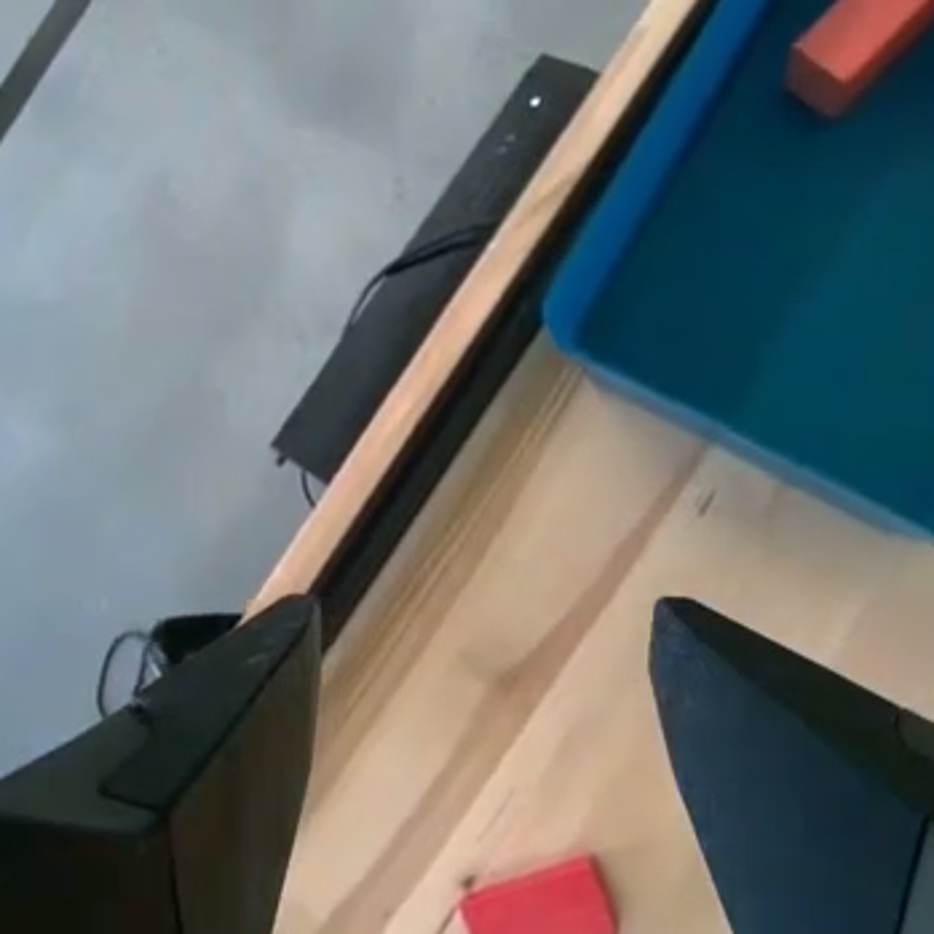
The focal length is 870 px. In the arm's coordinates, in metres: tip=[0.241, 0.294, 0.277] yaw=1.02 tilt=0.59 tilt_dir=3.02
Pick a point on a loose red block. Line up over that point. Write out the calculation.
Loose red block: at (531, 913)
Where the gripper would land: (625, 644)
Error right in the image ≈ -0.044 m
Error up in the image ≈ -0.114 m
Image right, in the arm's axes = (cos(yaw), sin(yaw)) = (cos(1.02), sin(1.02)) = (0.523, 0.852)
Image up, in the arm's axes = (-sin(yaw), cos(yaw)) = (-0.852, 0.523)
Move = error right · image right + error up · image up = -0.044 · (0.523, 0.852) + (-0.114) · (-0.852, 0.523) = (0.074, -0.097) m
Target = tip + move = (0.241, 0.294) + (0.074, -0.097) = (0.315, 0.197) m
Distance to move = √(0.074² + (-0.097)²) = 0.122 m
Lined up before moving (within 0.02 m)? 0.122 ≥ 0.02, so no
